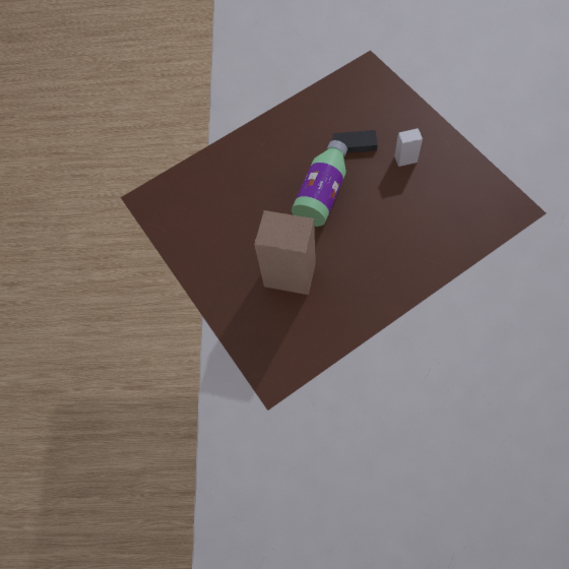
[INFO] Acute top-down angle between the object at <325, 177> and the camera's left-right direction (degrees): 68
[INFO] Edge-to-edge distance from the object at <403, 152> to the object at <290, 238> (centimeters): 21
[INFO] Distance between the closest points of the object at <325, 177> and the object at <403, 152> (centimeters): 8
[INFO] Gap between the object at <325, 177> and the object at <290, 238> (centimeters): 6
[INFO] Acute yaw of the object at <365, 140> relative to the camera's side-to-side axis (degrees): 3
